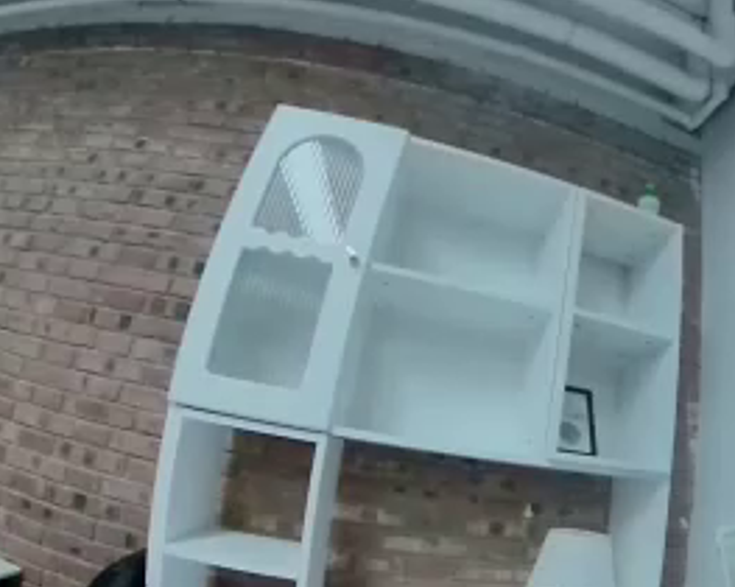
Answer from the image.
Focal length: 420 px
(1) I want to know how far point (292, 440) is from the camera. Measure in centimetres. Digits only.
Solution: 104.2
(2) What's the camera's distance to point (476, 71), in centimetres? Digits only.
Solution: 149.0
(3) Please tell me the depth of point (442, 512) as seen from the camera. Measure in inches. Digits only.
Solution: 37.5
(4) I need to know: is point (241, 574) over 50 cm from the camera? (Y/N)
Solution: Y
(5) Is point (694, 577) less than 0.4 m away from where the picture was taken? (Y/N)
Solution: N
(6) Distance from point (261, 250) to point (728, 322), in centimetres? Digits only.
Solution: 128.7
